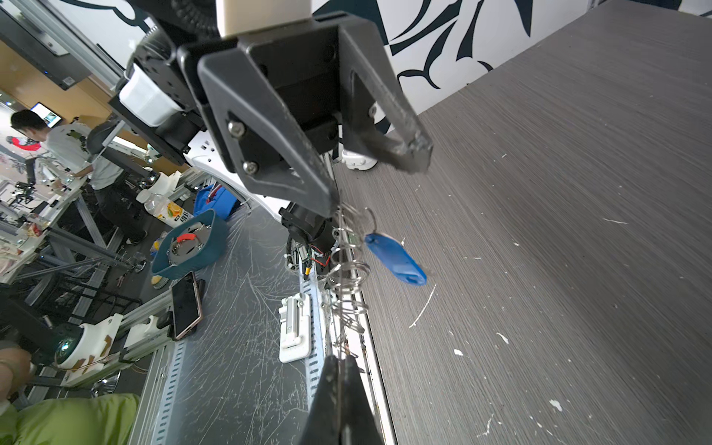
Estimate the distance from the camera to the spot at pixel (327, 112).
6.4 in

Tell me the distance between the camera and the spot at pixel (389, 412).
13.6 in

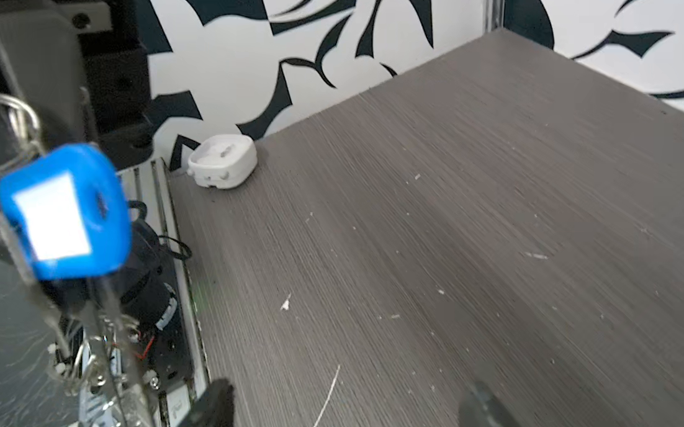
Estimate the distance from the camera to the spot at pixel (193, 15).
24.7 in

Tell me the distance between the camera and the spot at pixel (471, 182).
22.4 in

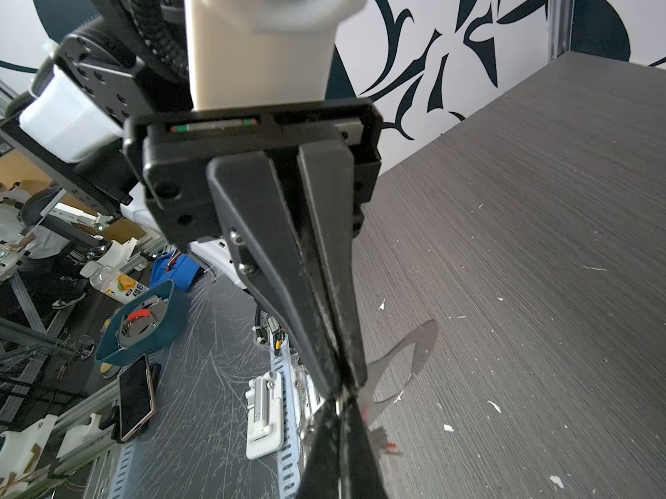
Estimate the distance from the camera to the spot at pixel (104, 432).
23.6 in

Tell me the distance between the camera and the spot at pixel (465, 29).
23.9 in

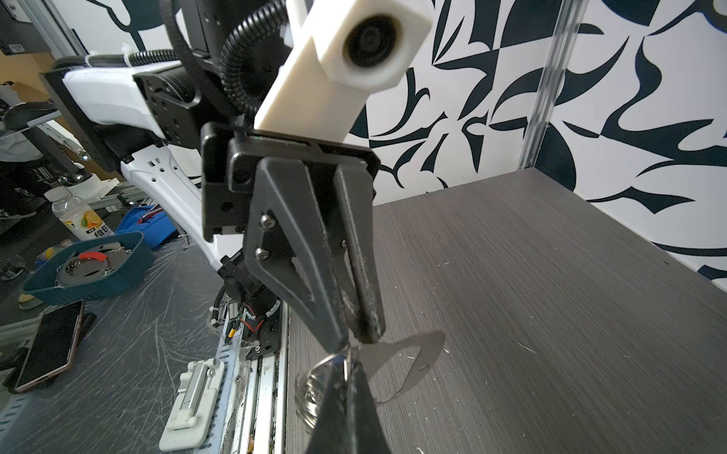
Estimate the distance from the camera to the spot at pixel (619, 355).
14.2 in

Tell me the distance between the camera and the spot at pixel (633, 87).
19.6 in

